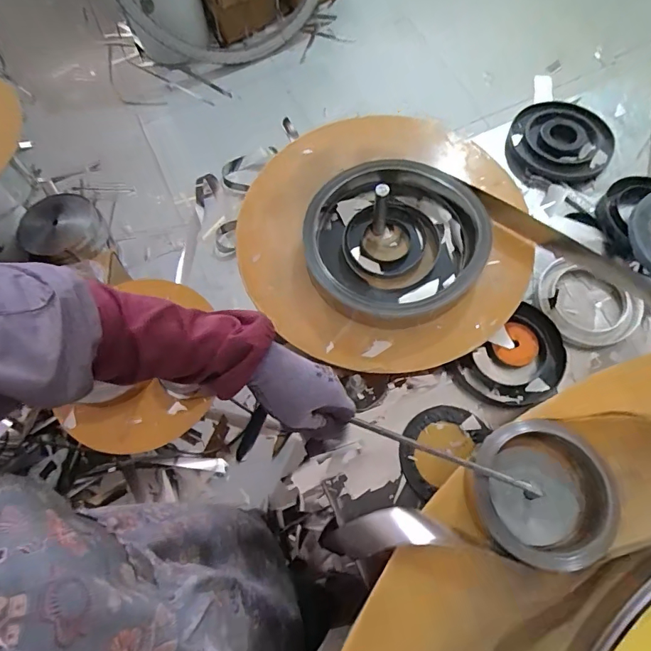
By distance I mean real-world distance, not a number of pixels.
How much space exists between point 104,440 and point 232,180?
3.585ft

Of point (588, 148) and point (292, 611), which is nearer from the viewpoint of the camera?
point (588, 148)

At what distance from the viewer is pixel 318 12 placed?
187.0cm

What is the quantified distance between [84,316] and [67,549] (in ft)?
0.568

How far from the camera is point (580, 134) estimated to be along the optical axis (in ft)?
2.253

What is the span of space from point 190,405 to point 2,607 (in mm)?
735

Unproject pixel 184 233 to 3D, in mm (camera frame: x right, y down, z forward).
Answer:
(-546, -356, 1716)

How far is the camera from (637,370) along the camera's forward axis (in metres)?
0.526

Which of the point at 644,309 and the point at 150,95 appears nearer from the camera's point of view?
the point at 644,309

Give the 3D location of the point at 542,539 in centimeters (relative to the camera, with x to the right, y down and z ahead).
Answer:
(22.1, 21.8, 45.2)

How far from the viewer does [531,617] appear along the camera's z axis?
445 mm

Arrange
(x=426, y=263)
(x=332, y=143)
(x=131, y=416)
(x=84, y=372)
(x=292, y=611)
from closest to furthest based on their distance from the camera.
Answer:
(x=84, y=372)
(x=426, y=263)
(x=332, y=143)
(x=292, y=611)
(x=131, y=416)

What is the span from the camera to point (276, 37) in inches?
75.21

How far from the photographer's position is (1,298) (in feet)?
0.989

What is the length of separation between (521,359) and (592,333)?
107 mm

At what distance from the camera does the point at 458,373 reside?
1.927ft

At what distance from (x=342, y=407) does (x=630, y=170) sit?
60.2 cm

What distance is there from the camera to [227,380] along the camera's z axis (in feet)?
1.295

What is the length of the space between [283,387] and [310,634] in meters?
0.905

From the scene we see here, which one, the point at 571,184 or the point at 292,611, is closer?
the point at 571,184

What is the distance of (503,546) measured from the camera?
447 mm

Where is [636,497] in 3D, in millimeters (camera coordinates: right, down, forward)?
(343, 190, 489)

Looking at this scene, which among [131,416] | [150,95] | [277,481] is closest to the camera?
[131,416]
